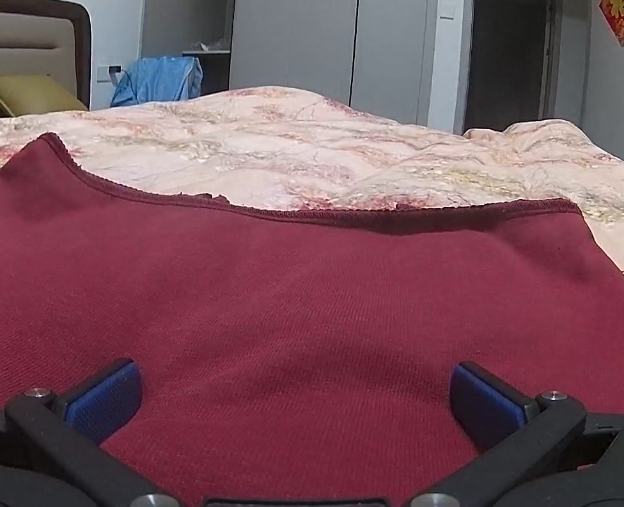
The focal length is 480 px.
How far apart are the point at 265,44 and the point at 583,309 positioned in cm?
298.6

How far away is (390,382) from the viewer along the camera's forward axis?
0.145 meters

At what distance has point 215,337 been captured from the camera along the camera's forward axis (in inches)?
6.41

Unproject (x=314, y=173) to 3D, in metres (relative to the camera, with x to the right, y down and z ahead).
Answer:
(0.003, -0.088, 0.525)

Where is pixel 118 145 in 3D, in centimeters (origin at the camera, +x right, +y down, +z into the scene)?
(-26.4, -14.8, 60.9)

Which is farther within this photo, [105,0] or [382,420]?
[105,0]

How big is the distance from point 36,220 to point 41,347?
0.143 metres

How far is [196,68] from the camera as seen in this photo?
8.586 feet

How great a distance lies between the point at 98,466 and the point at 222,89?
10.654 ft

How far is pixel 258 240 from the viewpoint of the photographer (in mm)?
241

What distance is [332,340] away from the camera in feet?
0.537

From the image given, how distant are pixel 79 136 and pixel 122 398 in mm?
737

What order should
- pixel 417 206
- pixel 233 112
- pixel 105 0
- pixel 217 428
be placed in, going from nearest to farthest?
pixel 217 428 < pixel 417 206 < pixel 233 112 < pixel 105 0

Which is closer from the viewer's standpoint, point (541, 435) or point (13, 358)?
point (541, 435)

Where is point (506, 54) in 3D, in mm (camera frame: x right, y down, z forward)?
(1752, -1778, 3796)

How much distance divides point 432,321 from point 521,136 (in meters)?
1.336

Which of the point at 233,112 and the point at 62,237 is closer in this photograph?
the point at 62,237

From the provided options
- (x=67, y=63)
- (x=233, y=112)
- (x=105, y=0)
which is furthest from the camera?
(x=105, y=0)

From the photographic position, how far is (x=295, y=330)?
168 millimetres

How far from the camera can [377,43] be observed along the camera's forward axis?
8.760 ft

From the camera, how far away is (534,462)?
2.65 inches

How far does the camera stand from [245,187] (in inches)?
17.53
